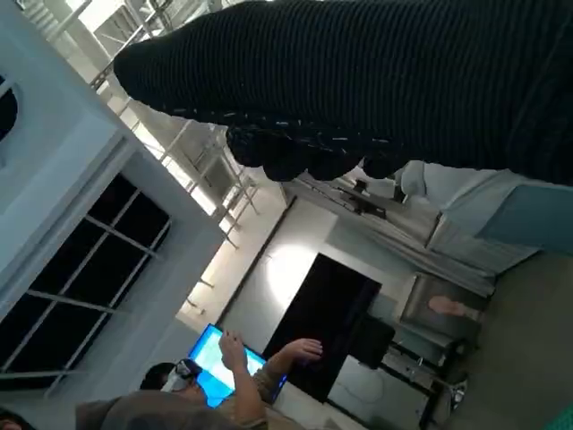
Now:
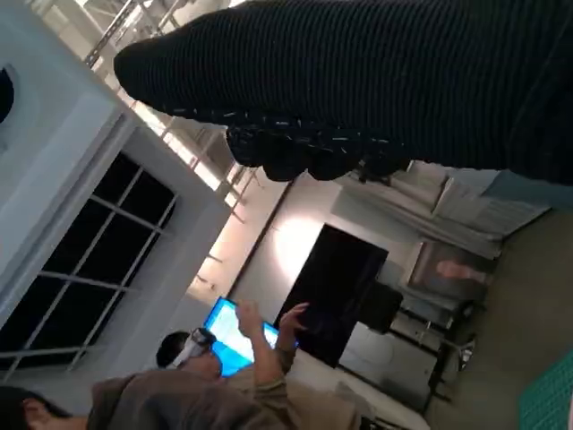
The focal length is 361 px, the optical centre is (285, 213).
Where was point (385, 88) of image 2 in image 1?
on the gripper
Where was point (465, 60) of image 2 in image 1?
on the gripper
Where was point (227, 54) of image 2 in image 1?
on the gripper
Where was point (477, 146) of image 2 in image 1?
on the gripper
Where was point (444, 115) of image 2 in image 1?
on the gripper
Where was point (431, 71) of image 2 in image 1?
on the gripper
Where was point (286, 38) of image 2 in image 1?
moved
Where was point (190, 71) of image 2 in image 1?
on the gripper
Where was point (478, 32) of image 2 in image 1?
on the gripper
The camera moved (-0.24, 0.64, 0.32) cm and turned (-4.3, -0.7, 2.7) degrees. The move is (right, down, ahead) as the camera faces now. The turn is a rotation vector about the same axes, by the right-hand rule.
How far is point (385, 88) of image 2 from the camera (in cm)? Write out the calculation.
Same point in image 1: it moves with the camera, so can't triangulate
Estimated depth ≈ 6.4 cm
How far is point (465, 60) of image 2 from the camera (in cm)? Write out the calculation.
Same point in image 1: it moves with the camera, so can't triangulate
Estimated depth ≈ 5.8 cm
